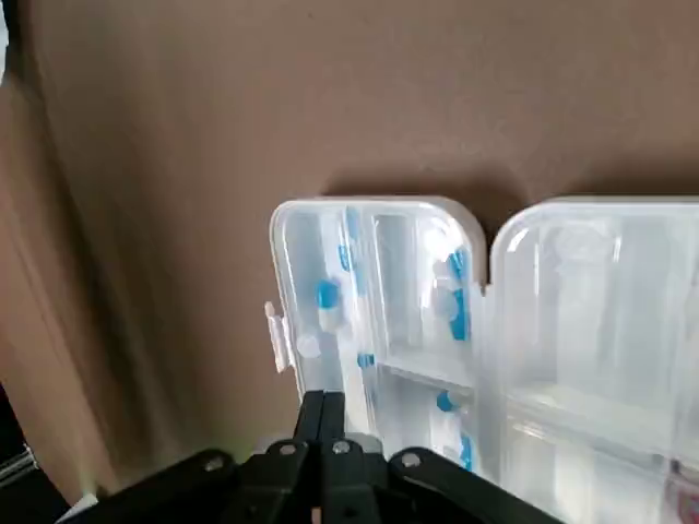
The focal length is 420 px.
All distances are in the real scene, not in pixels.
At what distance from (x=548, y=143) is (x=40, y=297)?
0.539m

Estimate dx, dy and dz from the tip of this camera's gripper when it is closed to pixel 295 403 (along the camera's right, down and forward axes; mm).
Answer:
(-19, 14, 53)

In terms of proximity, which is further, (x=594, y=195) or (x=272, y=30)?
(x=272, y=30)

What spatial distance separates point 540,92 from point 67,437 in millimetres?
780

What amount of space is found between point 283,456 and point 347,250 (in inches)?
2.91

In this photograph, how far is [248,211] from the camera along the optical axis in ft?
0.606

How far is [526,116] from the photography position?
103 millimetres

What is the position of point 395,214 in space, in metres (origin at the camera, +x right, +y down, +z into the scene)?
(0.014, -0.015, 0.132)

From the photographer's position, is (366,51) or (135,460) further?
(135,460)

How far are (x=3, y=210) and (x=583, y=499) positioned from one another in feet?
1.836

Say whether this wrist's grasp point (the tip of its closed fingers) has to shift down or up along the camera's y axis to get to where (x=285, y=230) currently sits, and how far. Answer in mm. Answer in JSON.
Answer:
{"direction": "up", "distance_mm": 67}

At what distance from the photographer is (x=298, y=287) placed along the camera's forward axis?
167 mm

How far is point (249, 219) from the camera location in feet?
0.610

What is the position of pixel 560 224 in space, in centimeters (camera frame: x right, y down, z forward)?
(4.9, -0.9, 9.8)

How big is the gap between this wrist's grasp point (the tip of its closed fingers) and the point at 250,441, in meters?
0.123

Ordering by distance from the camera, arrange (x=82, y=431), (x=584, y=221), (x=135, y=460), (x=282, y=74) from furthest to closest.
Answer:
(x=82, y=431) > (x=135, y=460) > (x=282, y=74) > (x=584, y=221)

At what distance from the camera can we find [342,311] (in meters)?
0.167

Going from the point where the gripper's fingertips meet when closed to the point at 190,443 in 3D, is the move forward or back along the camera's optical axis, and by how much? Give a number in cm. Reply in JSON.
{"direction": "forward", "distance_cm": 16.4}

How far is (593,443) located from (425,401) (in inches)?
2.21

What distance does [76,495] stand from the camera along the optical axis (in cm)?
75.6

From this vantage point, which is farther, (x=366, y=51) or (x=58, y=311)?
(x=58, y=311)

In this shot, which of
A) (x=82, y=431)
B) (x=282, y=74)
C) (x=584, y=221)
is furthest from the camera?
(x=82, y=431)

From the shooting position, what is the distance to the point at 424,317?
141 mm

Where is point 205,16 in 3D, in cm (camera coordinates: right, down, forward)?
(-5.6, -9.6, 16.3)

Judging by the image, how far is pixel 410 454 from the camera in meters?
0.105

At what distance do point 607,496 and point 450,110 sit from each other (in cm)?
11.3

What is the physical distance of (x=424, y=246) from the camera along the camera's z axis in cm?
13.2
